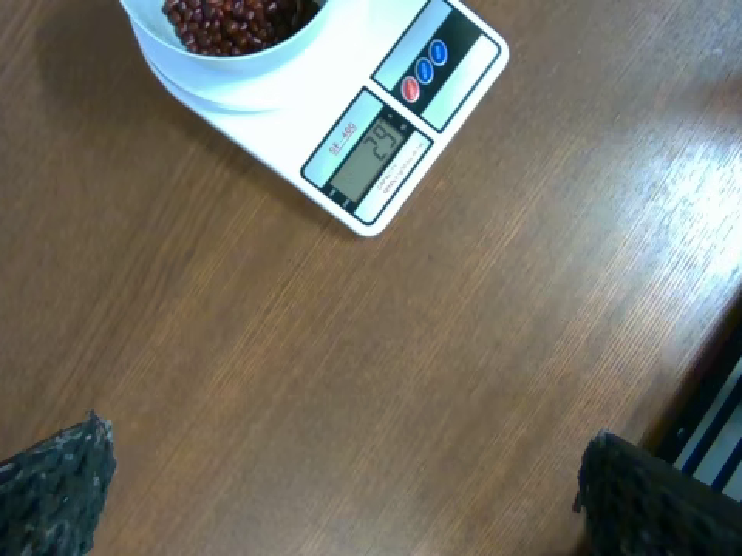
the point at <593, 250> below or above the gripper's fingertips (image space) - Above
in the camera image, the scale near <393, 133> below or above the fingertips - Above
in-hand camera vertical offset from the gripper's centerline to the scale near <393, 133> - 16 mm up
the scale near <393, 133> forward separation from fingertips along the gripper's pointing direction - 248 mm
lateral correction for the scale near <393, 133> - Right
